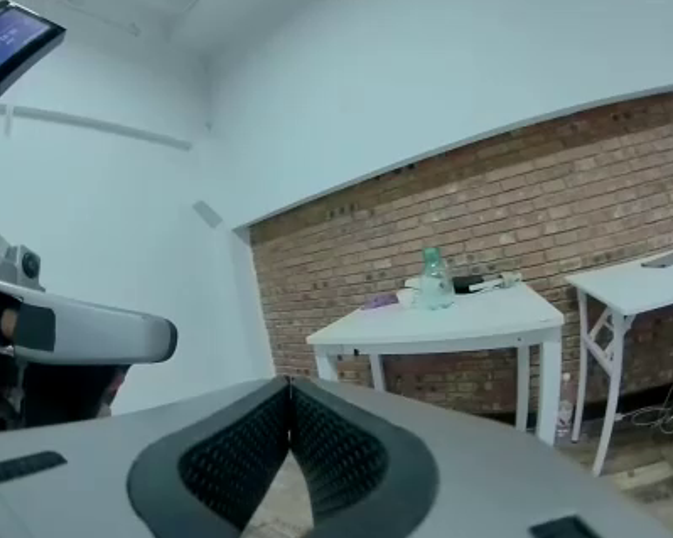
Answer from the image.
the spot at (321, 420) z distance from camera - 8.6 centimeters
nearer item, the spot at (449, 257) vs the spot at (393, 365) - the spot at (449, 257)
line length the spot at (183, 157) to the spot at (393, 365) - 188.4 centimeters
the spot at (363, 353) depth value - 79.2 centimeters
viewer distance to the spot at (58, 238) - 78.1 centimeters
